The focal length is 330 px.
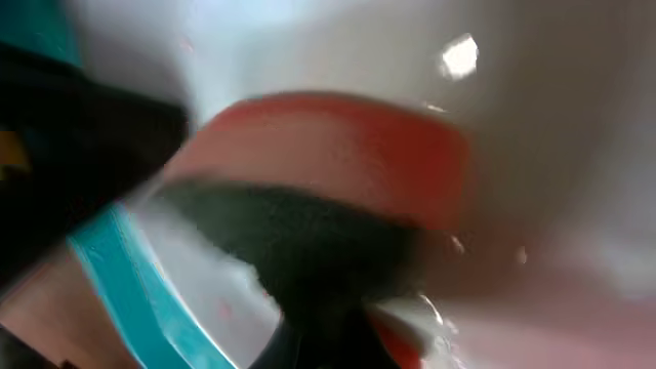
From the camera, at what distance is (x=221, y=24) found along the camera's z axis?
0.076 meters

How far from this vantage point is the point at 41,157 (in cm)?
7.1

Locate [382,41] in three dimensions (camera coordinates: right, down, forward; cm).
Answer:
(1.1, -2.7, 6.4)

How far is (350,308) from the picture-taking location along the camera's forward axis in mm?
82

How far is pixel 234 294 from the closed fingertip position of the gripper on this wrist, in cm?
4.1

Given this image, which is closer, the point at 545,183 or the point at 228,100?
the point at 545,183

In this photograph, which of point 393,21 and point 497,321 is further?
point 497,321

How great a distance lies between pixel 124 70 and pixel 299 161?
62mm

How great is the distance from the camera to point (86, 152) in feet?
0.250

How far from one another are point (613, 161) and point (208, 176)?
3.61 inches

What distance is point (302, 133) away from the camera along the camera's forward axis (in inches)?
3.09

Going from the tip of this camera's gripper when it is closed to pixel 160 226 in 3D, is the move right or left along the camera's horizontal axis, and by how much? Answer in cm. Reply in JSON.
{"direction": "left", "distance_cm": 5.8}

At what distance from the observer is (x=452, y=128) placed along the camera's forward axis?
0.216ft

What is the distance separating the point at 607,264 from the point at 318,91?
69 mm

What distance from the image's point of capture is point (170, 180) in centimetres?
10.2

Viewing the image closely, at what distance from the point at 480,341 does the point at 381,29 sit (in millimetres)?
81

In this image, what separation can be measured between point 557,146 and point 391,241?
0.040 m

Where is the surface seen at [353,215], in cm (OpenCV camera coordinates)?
(0.7, 0.8, 8.1)

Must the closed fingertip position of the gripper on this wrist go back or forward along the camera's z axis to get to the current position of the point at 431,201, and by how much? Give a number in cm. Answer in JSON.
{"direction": "back", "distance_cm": 2.0}

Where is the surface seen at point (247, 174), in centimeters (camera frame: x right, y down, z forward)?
(-2.1, -0.2, 8.9)

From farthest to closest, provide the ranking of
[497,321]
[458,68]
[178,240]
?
[178,240] > [497,321] > [458,68]

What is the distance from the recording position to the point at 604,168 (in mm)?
59

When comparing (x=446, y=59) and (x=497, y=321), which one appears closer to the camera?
(x=446, y=59)

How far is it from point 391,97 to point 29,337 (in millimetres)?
529

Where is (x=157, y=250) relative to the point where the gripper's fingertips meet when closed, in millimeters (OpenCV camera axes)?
(-63, -9, 30)

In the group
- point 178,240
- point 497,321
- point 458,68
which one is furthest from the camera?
point 178,240

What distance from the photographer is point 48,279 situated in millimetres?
245
